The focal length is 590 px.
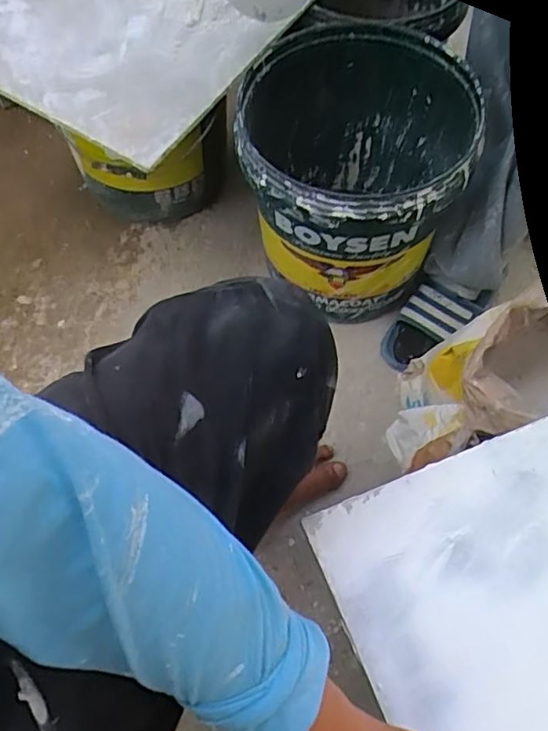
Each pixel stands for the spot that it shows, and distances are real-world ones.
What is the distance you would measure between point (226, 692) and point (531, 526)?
30.9cm

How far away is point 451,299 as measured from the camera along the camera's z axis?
0.955 meters

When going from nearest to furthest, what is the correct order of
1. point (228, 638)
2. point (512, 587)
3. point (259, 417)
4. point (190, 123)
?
point (228, 638) < point (259, 417) < point (512, 587) < point (190, 123)

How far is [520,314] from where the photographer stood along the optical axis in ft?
2.072

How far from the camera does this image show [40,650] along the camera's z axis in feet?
0.867

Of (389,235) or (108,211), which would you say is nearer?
(389,235)

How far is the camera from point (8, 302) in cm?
100.0

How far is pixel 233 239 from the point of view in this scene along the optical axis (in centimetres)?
106.1

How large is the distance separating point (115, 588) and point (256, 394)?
0.146 m

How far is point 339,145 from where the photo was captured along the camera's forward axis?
104.2 centimetres

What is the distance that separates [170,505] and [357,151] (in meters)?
0.894

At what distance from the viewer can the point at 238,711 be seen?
0.318 m

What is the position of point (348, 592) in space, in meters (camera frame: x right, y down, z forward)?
(0.059, 0.181, 0.473)

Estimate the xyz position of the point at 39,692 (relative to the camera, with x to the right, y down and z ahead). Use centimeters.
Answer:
(-11.4, 15.9, 28.8)

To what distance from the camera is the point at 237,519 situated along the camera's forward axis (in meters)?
0.388

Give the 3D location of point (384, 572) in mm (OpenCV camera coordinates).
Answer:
(89, 167, 478)

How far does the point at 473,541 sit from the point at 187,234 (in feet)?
2.587

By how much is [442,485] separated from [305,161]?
0.722m

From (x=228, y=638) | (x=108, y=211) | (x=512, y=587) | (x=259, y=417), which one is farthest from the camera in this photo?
(x=108, y=211)

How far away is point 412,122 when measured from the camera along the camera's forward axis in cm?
95.3

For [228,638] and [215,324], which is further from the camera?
[215,324]

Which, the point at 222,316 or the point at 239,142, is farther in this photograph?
the point at 239,142

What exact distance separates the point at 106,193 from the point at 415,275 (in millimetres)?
559
